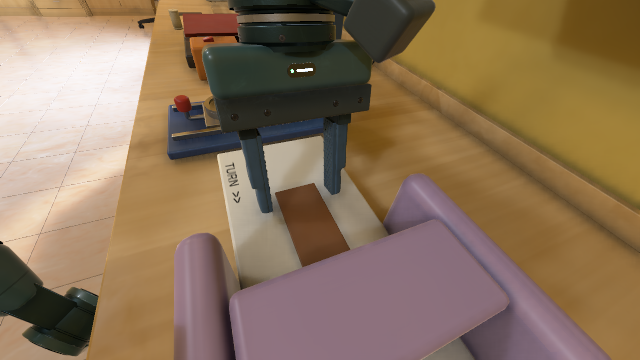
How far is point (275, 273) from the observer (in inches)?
7.39

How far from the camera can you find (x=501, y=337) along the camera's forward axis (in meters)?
0.14

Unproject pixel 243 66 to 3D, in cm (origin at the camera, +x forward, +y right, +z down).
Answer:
(13.3, -4.4, -6.5)

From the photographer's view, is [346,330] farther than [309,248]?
No

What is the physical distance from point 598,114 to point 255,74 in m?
0.46

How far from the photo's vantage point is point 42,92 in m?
1.92

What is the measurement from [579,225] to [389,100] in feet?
1.29

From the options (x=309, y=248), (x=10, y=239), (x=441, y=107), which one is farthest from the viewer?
(x=10, y=239)

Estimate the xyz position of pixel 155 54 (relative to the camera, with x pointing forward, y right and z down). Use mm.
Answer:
(633, -449, -343)

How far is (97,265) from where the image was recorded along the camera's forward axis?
39.46 inches

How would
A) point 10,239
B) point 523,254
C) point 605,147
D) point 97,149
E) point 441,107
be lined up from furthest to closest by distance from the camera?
point 97,149 → point 10,239 → point 441,107 → point 605,147 → point 523,254

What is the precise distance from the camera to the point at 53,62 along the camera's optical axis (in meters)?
2.31

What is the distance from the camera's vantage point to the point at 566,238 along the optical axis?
310 mm

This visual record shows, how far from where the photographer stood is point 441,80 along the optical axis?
52.2 centimetres

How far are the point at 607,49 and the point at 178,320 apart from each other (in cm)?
52.7

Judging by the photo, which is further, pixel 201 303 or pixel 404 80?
pixel 404 80

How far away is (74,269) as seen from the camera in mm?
984

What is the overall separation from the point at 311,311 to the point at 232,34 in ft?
2.16

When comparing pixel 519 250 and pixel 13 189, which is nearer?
pixel 519 250

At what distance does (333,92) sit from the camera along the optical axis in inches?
6.46

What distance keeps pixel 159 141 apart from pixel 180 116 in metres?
0.06

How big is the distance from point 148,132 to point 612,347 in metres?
0.65

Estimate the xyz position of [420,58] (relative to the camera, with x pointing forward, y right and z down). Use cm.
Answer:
(56.0, 24.3, -29.4)
